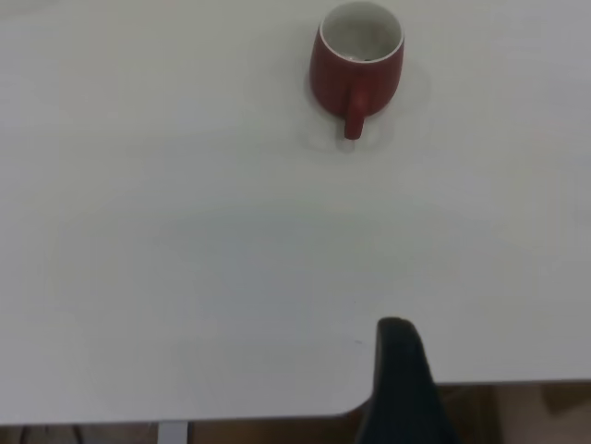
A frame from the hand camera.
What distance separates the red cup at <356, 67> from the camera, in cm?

51.4

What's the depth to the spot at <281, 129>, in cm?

58.5

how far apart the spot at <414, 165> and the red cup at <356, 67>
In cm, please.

11.9

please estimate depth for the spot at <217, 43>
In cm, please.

62.5

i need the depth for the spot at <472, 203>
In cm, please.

55.9

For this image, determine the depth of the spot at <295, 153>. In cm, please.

57.5

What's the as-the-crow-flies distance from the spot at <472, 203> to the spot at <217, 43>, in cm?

32.2

